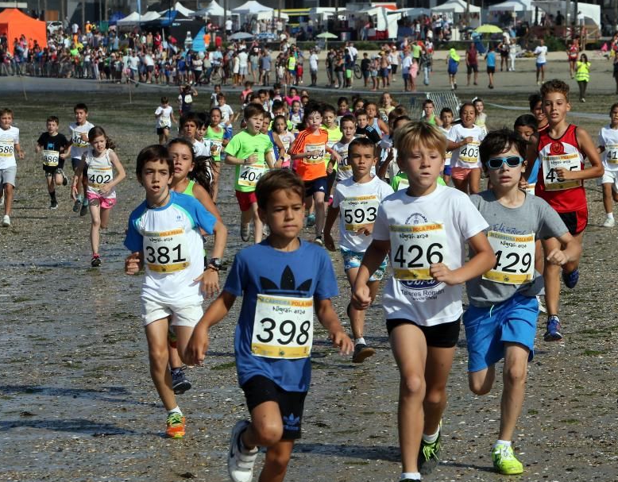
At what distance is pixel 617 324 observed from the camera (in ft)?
33.3

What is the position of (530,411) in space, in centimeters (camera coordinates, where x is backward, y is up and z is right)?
(-761, -108, 139)

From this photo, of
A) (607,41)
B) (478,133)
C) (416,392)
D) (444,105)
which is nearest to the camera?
(416,392)

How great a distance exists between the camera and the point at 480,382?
638cm

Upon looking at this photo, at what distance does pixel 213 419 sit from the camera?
24.9 ft

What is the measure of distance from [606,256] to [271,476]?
9.31 meters

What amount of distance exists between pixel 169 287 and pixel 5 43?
72214 millimetres

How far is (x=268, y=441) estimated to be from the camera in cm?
523

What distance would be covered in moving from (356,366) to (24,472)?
311cm

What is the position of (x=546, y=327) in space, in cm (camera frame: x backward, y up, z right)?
(-946, -68, 186)

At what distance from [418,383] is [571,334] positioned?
4412 mm

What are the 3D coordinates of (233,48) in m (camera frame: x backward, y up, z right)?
(-60.30, 9.59, -3.77)

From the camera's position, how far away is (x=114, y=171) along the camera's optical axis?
1473 centimetres

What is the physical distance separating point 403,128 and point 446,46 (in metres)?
74.7

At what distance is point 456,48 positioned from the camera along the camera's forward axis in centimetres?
7751

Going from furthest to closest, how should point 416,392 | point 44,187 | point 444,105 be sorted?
point 444,105 > point 44,187 > point 416,392

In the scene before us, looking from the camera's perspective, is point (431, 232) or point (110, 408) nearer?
point (431, 232)

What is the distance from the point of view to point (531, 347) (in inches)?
251

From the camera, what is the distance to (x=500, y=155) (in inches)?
261

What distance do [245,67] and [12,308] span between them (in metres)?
46.5

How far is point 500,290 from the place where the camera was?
6.50 meters

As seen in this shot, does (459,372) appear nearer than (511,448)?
No

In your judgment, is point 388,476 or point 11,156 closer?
point 388,476
